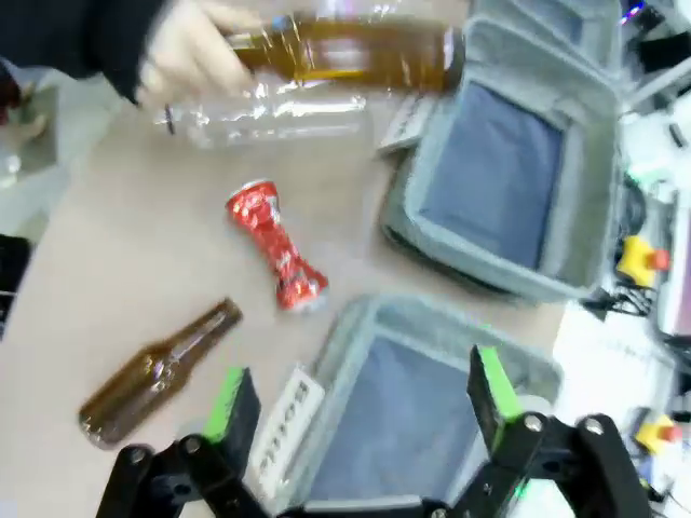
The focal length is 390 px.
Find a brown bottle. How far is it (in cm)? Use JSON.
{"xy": [157, 372], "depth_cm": 30.8}
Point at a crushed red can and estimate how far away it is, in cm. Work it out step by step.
Pixel: (253, 205)
Edge pixels: (245, 186), (312, 308)
Size in the image = sqrt((312 - 245)**2 + (308 - 186)**2) = 139 px
True size ~ 12.5 cm
Depth = focal length * true size / size in the image = 390 * 12.5 / 139 = 35.1 cm
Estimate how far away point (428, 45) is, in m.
0.208
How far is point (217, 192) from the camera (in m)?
0.382
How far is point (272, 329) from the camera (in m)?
0.375
